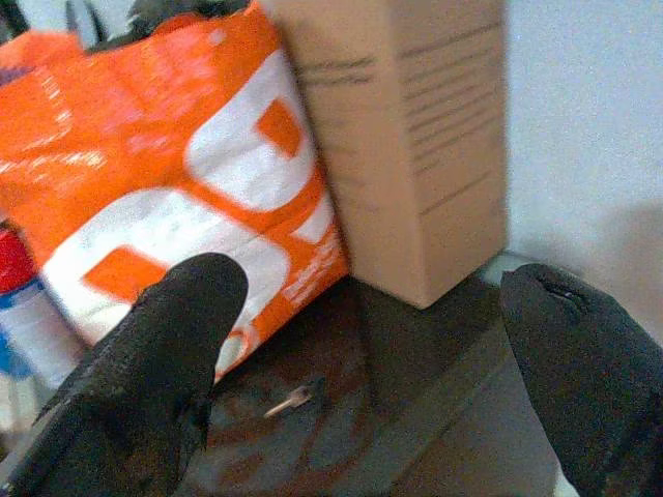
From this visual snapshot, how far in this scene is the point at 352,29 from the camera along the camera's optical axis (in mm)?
355

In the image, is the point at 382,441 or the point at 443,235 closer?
the point at 382,441

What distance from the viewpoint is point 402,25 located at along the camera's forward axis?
1.136 feet

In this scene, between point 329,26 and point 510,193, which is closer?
point 329,26

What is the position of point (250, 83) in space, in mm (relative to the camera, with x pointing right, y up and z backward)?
(-76, 152, -381)

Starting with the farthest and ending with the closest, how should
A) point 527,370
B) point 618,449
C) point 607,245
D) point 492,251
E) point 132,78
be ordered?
point 492,251 → point 607,245 → point 132,78 → point 527,370 → point 618,449

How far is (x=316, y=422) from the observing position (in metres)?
0.41

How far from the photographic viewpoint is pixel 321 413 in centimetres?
41.8

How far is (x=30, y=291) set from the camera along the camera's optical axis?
1.278ft

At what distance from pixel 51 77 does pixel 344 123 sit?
0.25 meters

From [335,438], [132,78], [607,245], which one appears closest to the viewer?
[132,78]

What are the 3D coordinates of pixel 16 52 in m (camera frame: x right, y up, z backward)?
(-0.243, 0.151, -0.317)

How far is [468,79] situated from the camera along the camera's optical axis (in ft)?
1.35

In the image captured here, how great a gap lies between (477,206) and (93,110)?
400mm

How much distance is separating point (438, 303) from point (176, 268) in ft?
1.49

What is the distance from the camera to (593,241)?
472 millimetres

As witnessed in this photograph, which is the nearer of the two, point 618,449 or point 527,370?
point 618,449

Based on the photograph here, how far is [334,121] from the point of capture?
427 millimetres

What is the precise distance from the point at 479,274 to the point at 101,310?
0.43 metres

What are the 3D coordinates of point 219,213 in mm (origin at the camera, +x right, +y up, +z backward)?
(-112, 34, -408)

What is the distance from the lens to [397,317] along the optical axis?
50.4cm

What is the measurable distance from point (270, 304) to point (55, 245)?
0.719 ft

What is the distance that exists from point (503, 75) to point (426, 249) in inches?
8.11
